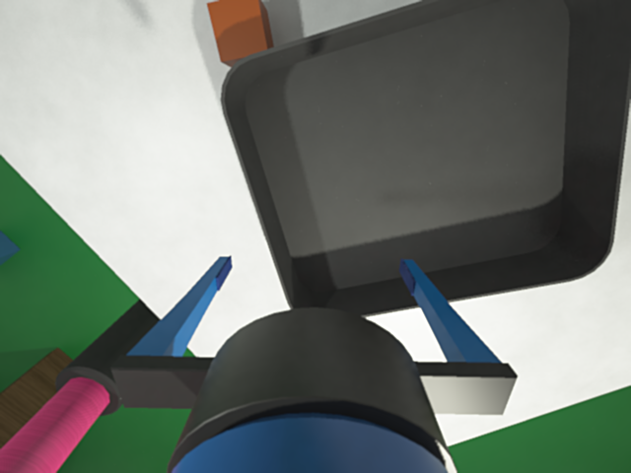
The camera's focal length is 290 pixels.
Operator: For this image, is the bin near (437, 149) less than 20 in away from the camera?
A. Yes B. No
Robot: A
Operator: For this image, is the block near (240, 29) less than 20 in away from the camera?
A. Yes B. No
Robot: A
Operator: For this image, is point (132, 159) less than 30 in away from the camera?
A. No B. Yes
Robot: B
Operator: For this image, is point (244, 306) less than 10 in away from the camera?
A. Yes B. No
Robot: B
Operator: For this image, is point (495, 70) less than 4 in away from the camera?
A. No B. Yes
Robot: A
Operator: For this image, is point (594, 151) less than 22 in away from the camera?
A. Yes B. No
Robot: A
